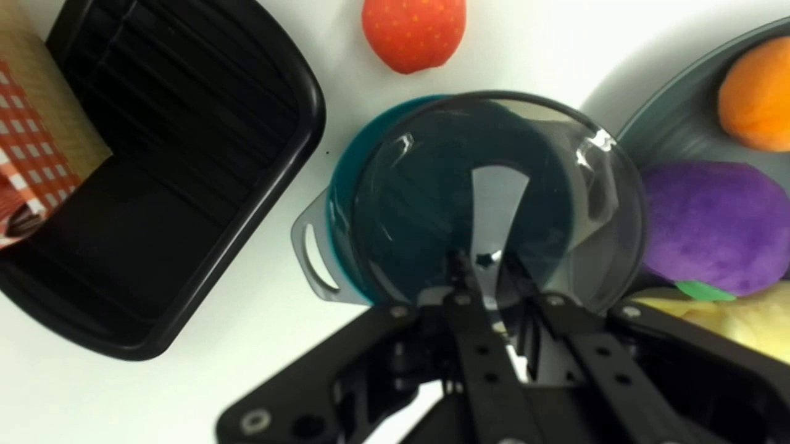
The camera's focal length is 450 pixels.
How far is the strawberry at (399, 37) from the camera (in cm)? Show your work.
True size ≈ 5.0 cm
Edges: (365, 37), (462, 37)
Apparent size = 462 − 365 = 97 px
Depth = focal length × true size ÷ apparent size = 450 × 5.0 ÷ 97 = 23.2 cm
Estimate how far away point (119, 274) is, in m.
0.325
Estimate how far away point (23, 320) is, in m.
0.342
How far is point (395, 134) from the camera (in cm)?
16.2
